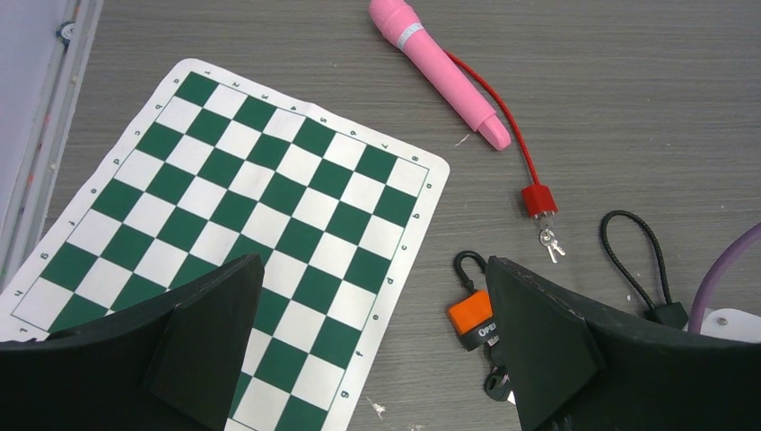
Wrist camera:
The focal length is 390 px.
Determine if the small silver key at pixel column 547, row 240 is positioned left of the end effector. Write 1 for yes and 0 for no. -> 0
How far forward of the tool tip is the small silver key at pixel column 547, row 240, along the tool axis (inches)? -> 6.4in more.
